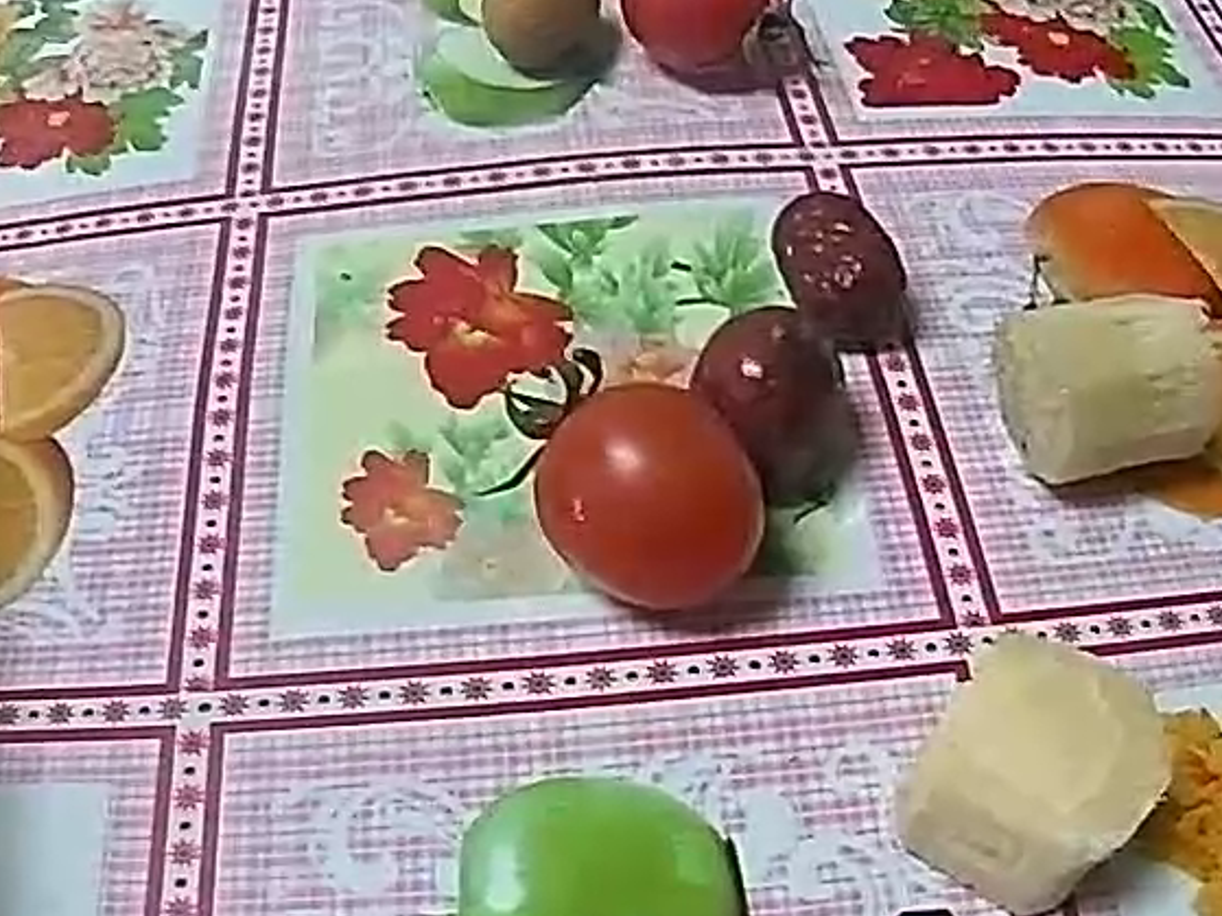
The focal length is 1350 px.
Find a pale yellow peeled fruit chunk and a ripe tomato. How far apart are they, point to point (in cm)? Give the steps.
Pale yellow peeled fruit chunk: pixel (1039, 772), depth ~ 15.8 cm
Ripe tomato: pixel (650, 495), depth ~ 19.0 cm
Gap across the image ~ 5.9 cm
Depth gap = 19.0 - 15.8 = 3.2 cm
Straight-line distance = sqrt(gap across the image**2 + depth gap**2) = sqrt(5.9**2 + 3.2**2) = 6.7 cm
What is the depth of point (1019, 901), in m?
0.168
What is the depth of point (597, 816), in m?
0.189
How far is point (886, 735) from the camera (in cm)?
19.0
